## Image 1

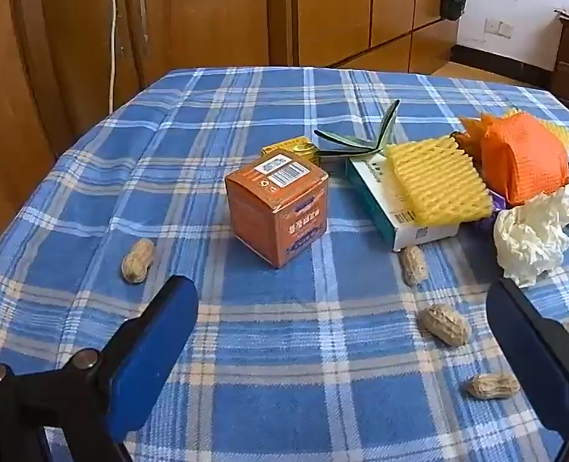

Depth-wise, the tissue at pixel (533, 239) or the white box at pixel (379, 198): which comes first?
tissue
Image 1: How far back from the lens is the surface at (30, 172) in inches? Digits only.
28.3
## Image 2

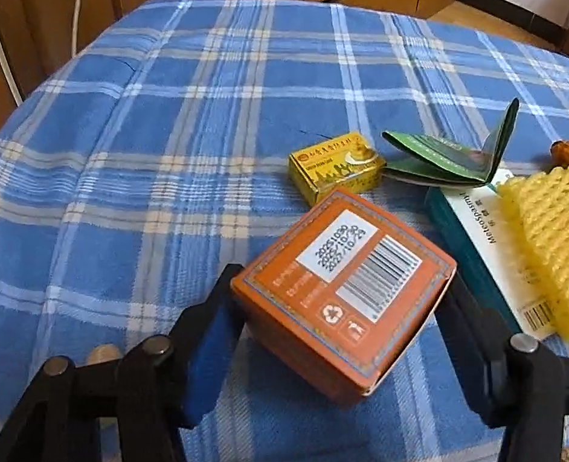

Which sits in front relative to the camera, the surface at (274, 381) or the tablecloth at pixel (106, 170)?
surface at (274, 381)
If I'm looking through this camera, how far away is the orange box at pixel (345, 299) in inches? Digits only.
3.5
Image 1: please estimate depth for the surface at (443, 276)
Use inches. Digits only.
8.2
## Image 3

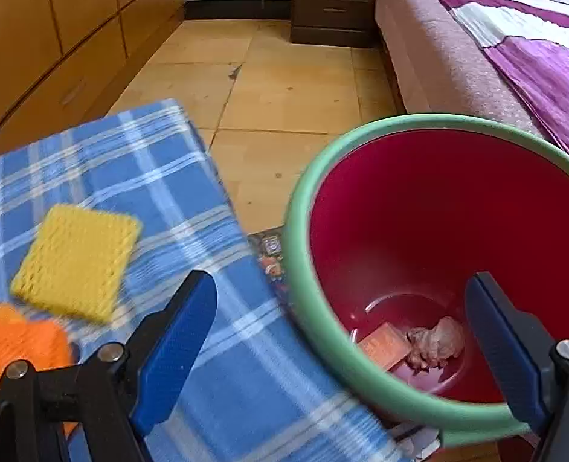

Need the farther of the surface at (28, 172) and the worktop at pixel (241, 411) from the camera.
surface at (28, 172)
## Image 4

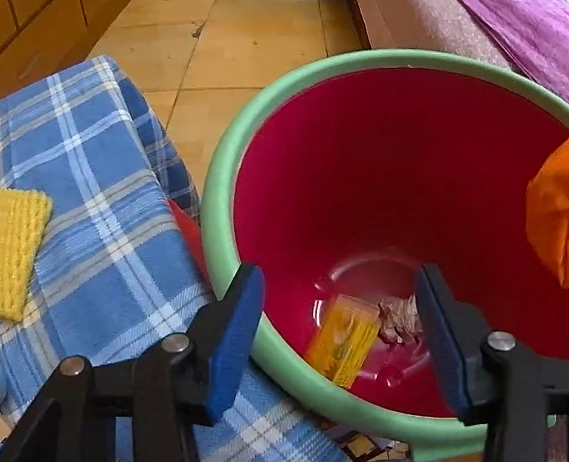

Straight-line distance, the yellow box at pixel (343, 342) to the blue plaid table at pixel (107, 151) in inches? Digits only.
10.0
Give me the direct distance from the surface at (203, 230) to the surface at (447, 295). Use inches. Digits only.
4.2
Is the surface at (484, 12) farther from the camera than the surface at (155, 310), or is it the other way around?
surface at (484, 12)
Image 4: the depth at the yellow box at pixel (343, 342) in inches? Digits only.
13.1
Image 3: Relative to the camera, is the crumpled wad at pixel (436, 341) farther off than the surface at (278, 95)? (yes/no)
No
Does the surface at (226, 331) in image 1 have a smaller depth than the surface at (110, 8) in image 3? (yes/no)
Yes
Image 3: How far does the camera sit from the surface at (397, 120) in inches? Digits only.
10.9
